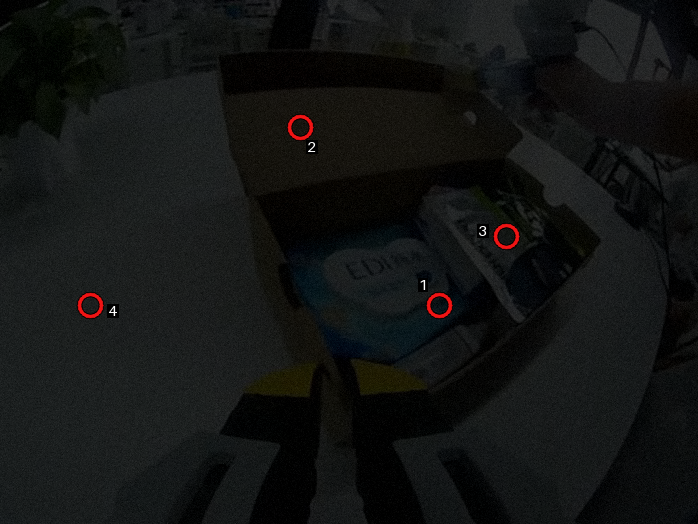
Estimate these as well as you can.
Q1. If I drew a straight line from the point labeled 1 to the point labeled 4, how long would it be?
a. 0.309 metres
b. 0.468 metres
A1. a.

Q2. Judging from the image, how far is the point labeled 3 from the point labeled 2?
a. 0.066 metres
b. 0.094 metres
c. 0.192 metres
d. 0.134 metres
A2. c.

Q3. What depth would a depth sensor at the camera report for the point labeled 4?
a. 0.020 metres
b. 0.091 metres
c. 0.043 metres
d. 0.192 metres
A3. d.

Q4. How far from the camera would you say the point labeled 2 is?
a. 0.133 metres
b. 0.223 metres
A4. b.

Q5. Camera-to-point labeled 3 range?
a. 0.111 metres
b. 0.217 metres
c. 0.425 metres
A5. b.

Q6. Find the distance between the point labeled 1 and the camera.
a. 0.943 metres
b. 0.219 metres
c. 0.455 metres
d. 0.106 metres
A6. b.

